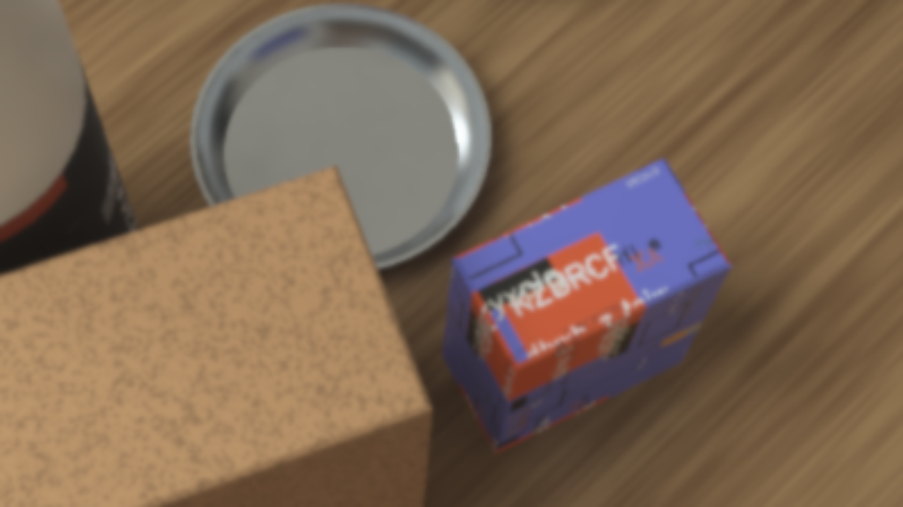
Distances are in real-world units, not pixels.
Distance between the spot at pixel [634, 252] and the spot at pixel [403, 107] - 3 inches
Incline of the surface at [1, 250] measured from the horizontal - 90°
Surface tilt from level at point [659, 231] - 0°
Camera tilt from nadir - 22°
